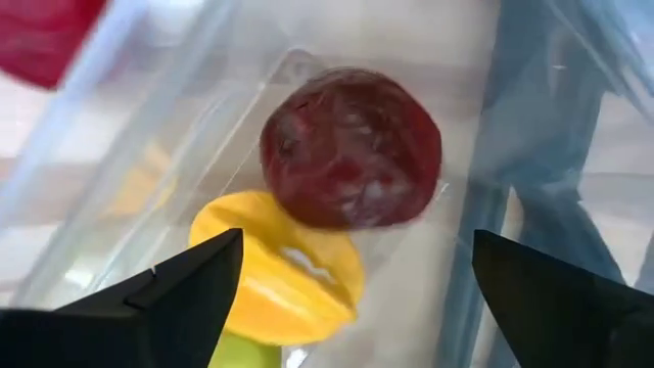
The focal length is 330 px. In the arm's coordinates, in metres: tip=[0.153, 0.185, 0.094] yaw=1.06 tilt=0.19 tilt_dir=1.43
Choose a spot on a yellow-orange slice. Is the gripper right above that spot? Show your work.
Yellow-orange slice: at (297, 281)
Spot straight below the gripper: (340, 209)
Offset right in the image ≈ -0.018 m
Offset up in the image ≈ -0.041 m
Image right, in the arm's axes = (cos(yaw), sin(yaw)) = (cos(1.06), sin(1.06)) = (0.489, 0.872)
Image up, in the arm's axes = (-sin(yaw), cos(yaw)) = (-0.872, 0.489)
Move = offset right * image right + offset up * image up = -0.018 * (0.489, 0.872) + (-0.041) * (-0.872, 0.489) = (0.027, -0.036) m
New position = tip + move = (0.153, 0.185) + (0.027, -0.036) = (0.180, 0.149) m
Distance to move = sqrt(0.027^2 + (-0.036)^2) = 0.045 m
Lined up (within 0.02 m)? 0.045 >= 0.02, so no
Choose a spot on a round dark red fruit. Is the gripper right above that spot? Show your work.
Round dark red fruit: at (353, 148)
Spot straight below the gripper: (340, 209)
Offset right in the image ≈ 0.004 m
Offset up in the image ≈ 0.026 m
Image right, in the arm's axes = (cos(yaw), sin(yaw)) = (cos(1.06), sin(1.06)) = (0.489, 0.872)
Image up, in the arm's axes = (-sin(yaw), cos(yaw)) = (-0.872, 0.489)
Move = offset right * image right + offset up * image up = 0.004 * (0.489, 0.872) + 0.026 * (-0.872, 0.489) = (-0.021, 0.016) m
New position = tip + move = (0.153, 0.185) + (-0.021, 0.016) = (0.132, 0.201) m
Distance to move = sqrt((-0.021)^2 + 0.016^2) = 0.026 m
Lined up (within 0.02 m)? 0.026 >= 0.02, so no
